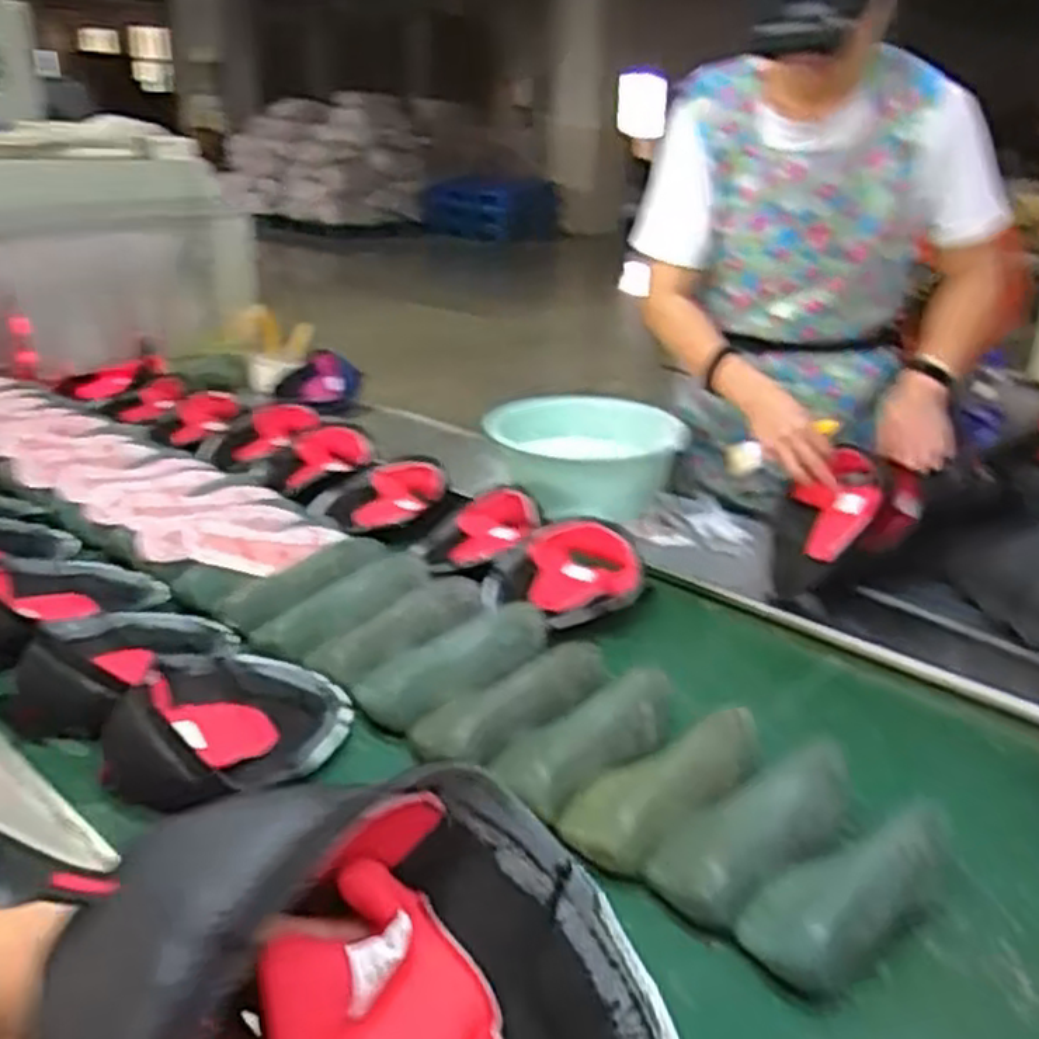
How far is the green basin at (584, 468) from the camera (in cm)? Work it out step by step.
Edges: (481, 423), (685, 445)
True span: about 33.0 cm
Span in the image = sqrt((685 - 481)^2 + (445 - 423)^2) = 205 px
Focal length: about 980 px
Distance from the camera = focal length * true span / span in the image = 980 * 33.0 / 205 = 157.8 cm
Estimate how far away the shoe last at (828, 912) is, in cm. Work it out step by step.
Edges: (937, 807), (770, 974)
True span: about 19.0 cm
Span in the image = sqrt((937 - 770)^2 + (974 - 807)^2) = 236 px
Distance from the camera = focal length * true span / span in the image = 980 * 19.0 / 236 = 78.9 cm
